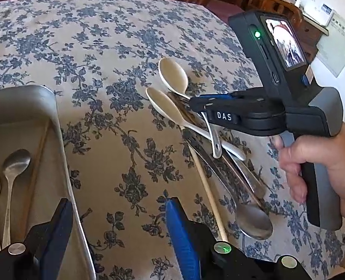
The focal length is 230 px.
[INFO] the metal spoon at (14, 170) z distance from camera: 18.3 cm.
[INFO] the metal tray at (55, 178) observed depth: 20.6 cm.
[INFO] Distance (the chopstick at (207, 188), the metal spoon at (14, 170)): 20.3 cm.
